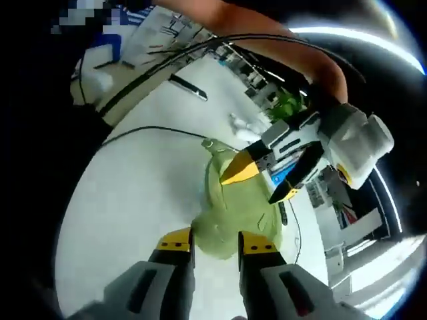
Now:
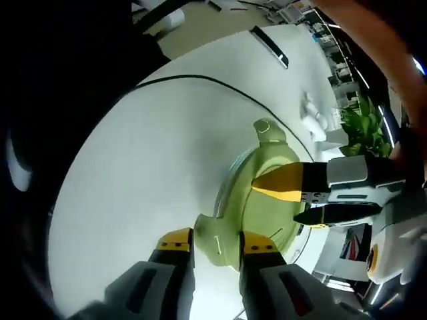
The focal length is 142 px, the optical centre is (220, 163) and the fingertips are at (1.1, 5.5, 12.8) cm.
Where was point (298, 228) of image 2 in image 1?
[280, 211]
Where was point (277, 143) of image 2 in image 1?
[224, 151]
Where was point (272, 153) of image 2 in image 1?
[224, 157]
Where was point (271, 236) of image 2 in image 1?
[258, 223]
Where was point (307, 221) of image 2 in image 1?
[281, 196]
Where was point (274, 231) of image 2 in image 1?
[258, 218]
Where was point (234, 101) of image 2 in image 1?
[179, 139]
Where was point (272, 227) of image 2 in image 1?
[255, 214]
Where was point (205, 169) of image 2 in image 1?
[179, 195]
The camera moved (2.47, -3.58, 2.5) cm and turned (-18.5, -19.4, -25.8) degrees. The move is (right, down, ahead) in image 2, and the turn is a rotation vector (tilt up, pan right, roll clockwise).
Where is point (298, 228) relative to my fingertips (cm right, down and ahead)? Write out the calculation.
Match in image 1: (280, 211)
Lens distortion: too large to triangulate
Estimated depth ≈ 18.6 cm
Right of the camera ≈ 12.6 cm
Down from the camera ≈ 10.4 cm
Offset = (right, down, depth) − fingertips = (12.6, 10.4, 18.6) − (1.1, 5.5, 12.8) = (11.5, 4.9, 5.8) cm
Is that point where the fingertips would close? no
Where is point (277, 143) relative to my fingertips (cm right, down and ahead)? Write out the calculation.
Match in image 1: (224, 151)
Lens distortion: small
Without the rotation = (224, 151) rotated by (18.5, 19.4, 25.8) degrees = (293, 116)
Shift in y = 116 − 143 = -27 px
Pixels from centre = 116 − 163 = -47 px
Depth = (focal length × move down − pixels from centre × move ahead) ÷ shift = (142 × (-3.58) − (-47) × 2.5) ÷ (-27) = (-508.36 − (-117.5)) ÷ (-27) = -390.86 ÷ (-27) = 14.5 cm
Right of the camera ≈ 6.2 cm
Down from the camera ≈ -2.2 cm
Offset = (right, down, depth) − fingertips = (6.2, -2.2, 14.5) − (1.1, 5.5, 12.8) = (5.1, -7.7, 1.7) cm
Is that point where the fingertips would close? no
